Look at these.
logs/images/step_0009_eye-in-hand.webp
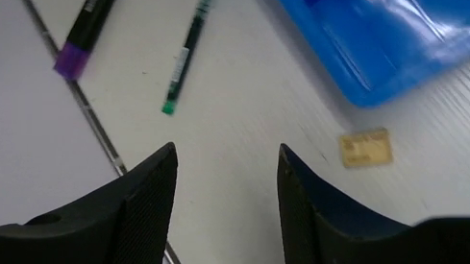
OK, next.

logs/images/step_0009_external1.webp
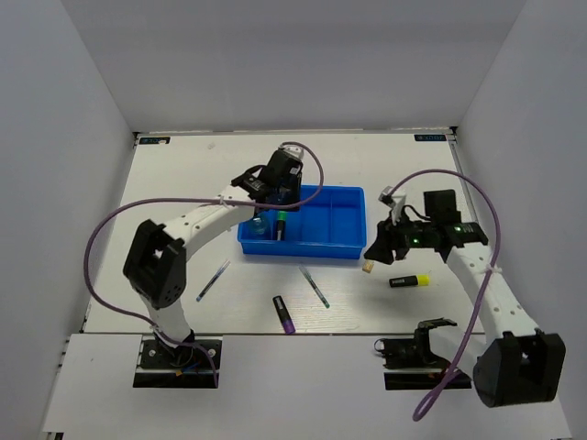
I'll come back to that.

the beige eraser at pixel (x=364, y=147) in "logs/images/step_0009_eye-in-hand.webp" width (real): 3.3cm
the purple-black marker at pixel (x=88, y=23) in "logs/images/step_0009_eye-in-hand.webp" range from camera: 34.8cm
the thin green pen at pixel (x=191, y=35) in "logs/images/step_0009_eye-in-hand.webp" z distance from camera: 31.4cm
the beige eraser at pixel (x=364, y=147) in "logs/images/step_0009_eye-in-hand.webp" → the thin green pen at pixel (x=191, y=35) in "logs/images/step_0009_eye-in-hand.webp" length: 16.4cm
